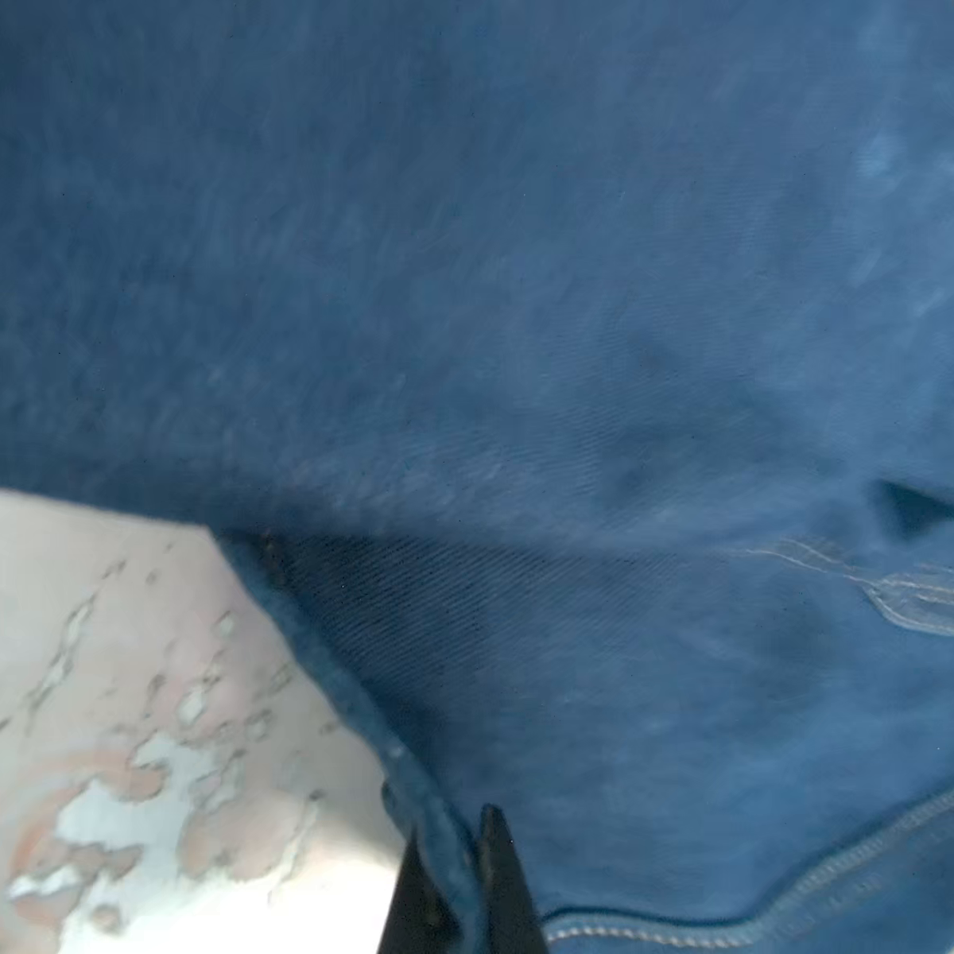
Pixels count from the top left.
- Tell me whether the jaws would still fall short of the denim at column 668, row 359 once pushed 3.1 centimetres along their axis. (Y/N)
- Y
- From the wrist cam's point of view, where is the denim at column 668, row 359 relative to the gripper's aim, horizontally and vertically (centimeters)? A rough figure will do. Write numbers in words.
- five centimetres right, six centimetres up
